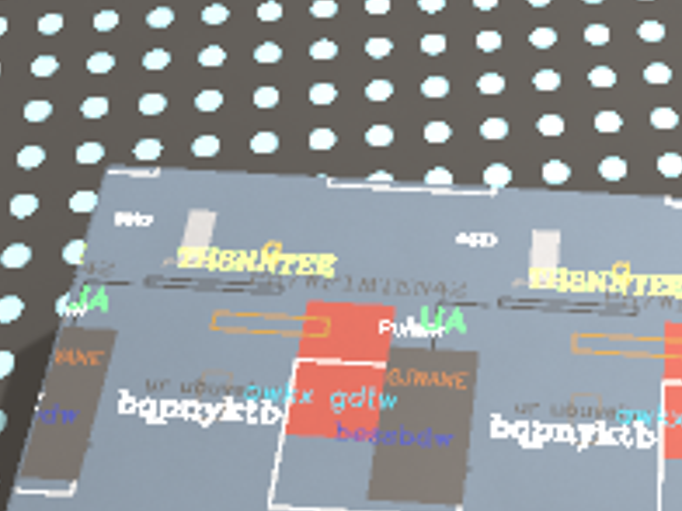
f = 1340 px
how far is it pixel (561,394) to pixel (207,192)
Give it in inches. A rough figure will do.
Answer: Somewhere around 3 in.
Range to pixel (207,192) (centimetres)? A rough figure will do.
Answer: It's 24 cm away.
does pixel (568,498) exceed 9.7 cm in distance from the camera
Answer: yes
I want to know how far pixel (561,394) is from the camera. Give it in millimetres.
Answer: Close to 209 mm.
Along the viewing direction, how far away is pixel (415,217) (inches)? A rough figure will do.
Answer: 9 in.
